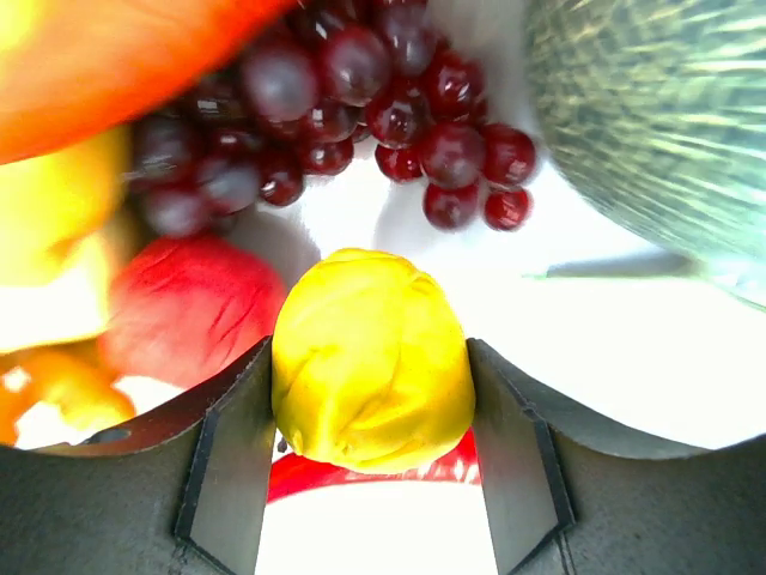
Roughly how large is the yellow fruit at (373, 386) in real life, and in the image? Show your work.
Actual size ≈ 6.0 cm
Opposite edges: (373, 252), (373, 472)
Size in the image = 472 − 252 = 220 px
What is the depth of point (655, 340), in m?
0.216
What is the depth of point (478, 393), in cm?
13.9
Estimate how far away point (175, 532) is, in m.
0.072
